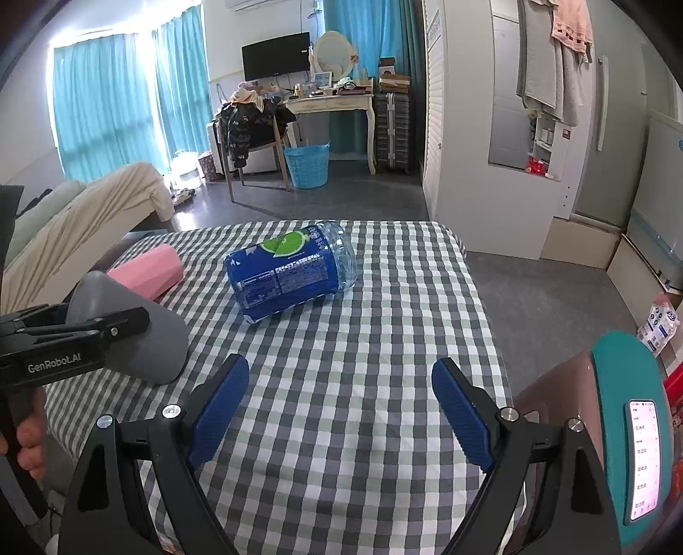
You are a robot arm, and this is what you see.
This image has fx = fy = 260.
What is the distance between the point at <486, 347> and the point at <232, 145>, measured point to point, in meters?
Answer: approximately 1.774 meters
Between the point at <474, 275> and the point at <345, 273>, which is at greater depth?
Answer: the point at <474, 275>
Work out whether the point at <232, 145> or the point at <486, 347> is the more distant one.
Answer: the point at <232, 145>
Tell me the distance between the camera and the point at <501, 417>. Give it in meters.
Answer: approximately 0.063 meters
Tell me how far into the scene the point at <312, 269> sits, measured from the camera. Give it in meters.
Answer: approximately 0.218 meters
